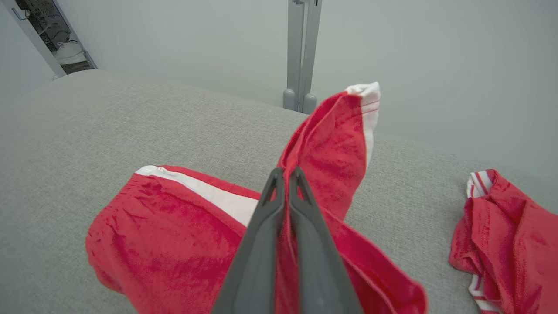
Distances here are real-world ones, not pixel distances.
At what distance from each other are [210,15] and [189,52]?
0.172m

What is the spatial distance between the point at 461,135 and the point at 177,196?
699mm

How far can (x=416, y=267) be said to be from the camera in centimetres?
21.1

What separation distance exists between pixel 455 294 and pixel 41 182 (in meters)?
0.505

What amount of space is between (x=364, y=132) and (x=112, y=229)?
208 millimetres

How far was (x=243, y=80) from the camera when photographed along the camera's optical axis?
2.400ft

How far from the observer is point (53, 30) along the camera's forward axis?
4.607 ft

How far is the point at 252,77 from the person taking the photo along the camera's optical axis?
2.324ft

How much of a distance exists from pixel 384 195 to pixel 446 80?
414 mm

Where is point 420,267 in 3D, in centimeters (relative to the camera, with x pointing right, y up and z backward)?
(14.3, -11.1, -21.2)

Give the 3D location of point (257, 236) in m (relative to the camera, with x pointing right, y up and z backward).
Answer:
(-0.006, -0.025, -0.068)

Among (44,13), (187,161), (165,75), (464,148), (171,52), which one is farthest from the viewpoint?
(44,13)

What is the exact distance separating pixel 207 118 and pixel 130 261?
247 mm

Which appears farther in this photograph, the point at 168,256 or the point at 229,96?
the point at 229,96

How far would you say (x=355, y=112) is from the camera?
13.6 centimetres

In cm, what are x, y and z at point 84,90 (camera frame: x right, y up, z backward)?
(-40.6, 13.8, -43.5)

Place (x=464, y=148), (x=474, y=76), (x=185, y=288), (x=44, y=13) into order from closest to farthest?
(x=185, y=288)
(x=474, y=76)
(x=464, y=148)
(x=44, y=13)

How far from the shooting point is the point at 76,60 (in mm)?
1074

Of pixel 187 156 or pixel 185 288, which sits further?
pixel 187 156

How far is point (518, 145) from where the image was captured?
52.4 cm

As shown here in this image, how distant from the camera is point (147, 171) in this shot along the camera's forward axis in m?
0.215

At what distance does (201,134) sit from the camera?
0.337 meters

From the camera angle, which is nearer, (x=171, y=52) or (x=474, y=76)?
(x=474, y=76)
